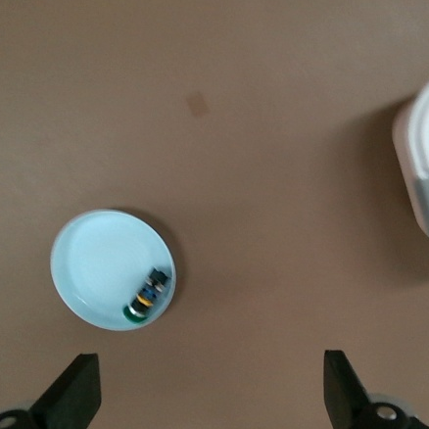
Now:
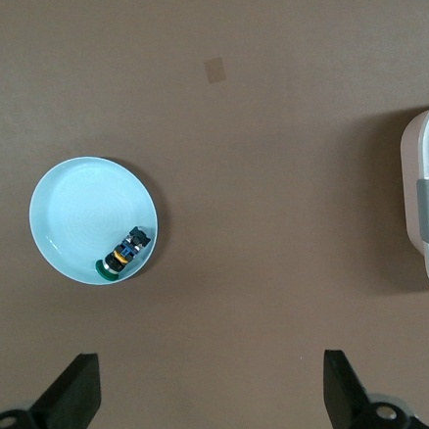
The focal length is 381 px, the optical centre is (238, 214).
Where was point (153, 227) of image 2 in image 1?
[169, 265]
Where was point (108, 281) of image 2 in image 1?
[137, 325]
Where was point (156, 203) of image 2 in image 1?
[167, 241]
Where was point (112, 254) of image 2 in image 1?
[136, 299]
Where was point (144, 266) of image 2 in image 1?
[168, 304]
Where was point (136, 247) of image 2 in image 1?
[158, 288]
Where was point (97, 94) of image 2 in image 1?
[91, 150]
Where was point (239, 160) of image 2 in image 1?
[238, 185]
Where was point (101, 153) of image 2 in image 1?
[106, 204]
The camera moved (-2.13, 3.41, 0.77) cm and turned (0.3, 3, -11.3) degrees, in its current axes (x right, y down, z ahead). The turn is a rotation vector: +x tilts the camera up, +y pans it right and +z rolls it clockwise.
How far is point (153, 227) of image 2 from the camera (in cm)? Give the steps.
In image 1: (169, 265)
Lens distortion: small
With the camera's turn undone = (169, 265) rotated by (-0.3, -3, 11.3) degrees = (139, 251)
Disparity in y = 251 - 227 = 24 px
Pixels from centre = 251 - 214 = 37 px
Depth = (focal length · move down - pixels from centre · move ahead) / disparity = (381 · 3.41 - 37 · 0.77) / 24 = (1299.21 - 28.49) / 24 = 1270.72 / 24 = 52.9 cm
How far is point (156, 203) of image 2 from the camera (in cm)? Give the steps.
In image 1: (167, 241)
Lens distortion: small
With the camera's turn undone = (167, 241) rotated by (-0.3, -3, 11.3) degrees = (142, 227)
Disparity in y = 227 - 203 = 24 px
Pixels from centre = 227 - 214 = 13 px
Depth = (focal length · move down - pixels from centre · move ahead) / disparity = (381 · 3.41 - 13 · 0.77) / 24 = (1299.21 - 10.01) / 24 = 1289.2 / 24 = 53.7 cm
